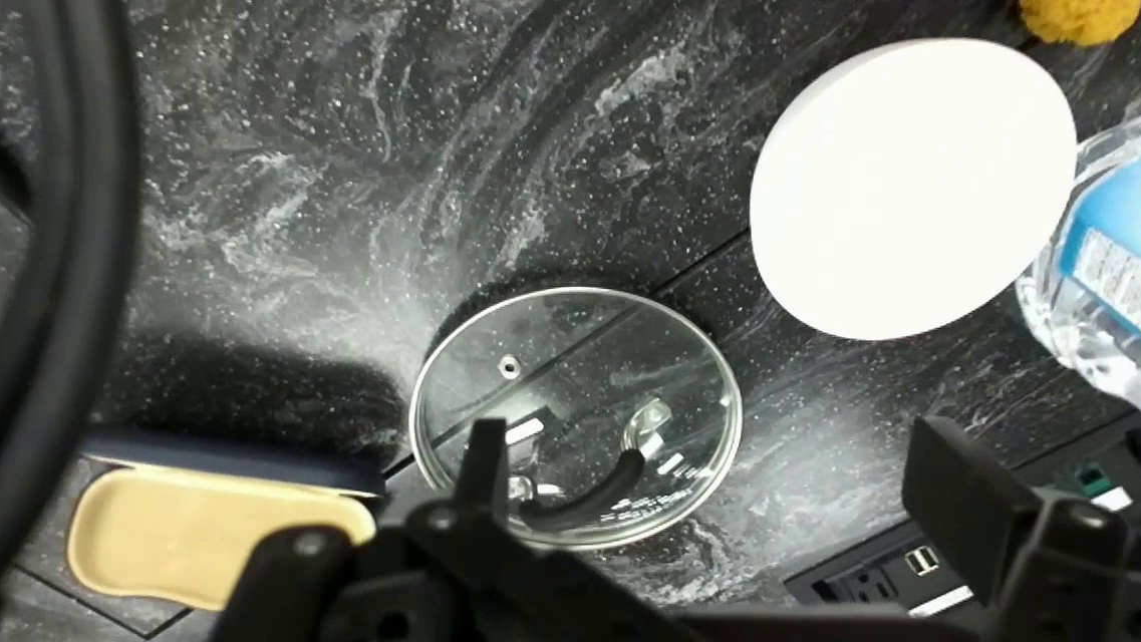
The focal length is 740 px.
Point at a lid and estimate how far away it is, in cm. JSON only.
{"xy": [576, 362], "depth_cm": 36.7}
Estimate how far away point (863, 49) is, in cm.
29.1
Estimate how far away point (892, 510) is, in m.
0.431
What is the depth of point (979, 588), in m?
0.132
